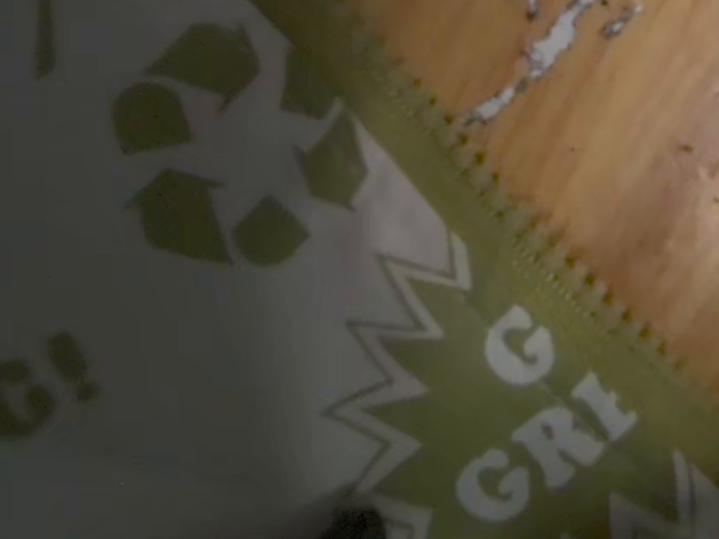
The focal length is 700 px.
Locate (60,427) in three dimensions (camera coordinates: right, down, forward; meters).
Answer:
(-0.033, 0.017, 0.105)

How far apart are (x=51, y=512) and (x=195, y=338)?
0.024 m

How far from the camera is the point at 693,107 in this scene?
0.282 ft

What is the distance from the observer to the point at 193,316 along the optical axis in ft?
0.337

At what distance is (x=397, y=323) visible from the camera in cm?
9.9

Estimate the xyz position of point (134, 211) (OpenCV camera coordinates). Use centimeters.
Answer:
(-2.6, -0.8, 10.2)

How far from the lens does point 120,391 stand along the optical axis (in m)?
0.104

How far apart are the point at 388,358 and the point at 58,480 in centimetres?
4.0

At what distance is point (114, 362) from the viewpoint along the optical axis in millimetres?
104

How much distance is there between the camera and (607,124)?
0.090 meters

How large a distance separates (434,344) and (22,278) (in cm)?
4.9

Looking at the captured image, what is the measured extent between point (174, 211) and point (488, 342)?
43 mm

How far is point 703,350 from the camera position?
95mm

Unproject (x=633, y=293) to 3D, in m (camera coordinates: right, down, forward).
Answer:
(0.038, 0.004, 0.095)

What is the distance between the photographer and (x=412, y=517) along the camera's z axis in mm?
103

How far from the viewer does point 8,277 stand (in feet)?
0.343

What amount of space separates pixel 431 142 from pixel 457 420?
35mm
